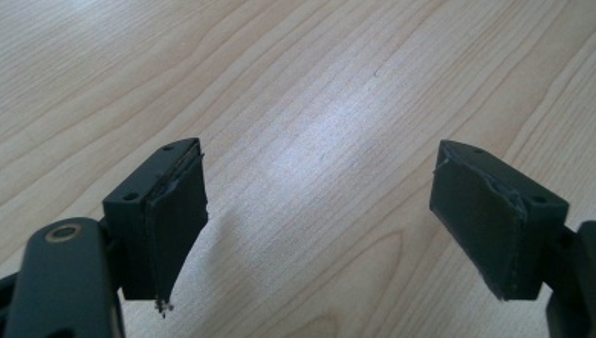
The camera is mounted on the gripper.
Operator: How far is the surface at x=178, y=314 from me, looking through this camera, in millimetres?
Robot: 115
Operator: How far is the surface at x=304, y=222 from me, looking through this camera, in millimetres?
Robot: 128
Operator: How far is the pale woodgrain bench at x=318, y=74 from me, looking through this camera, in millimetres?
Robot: 154
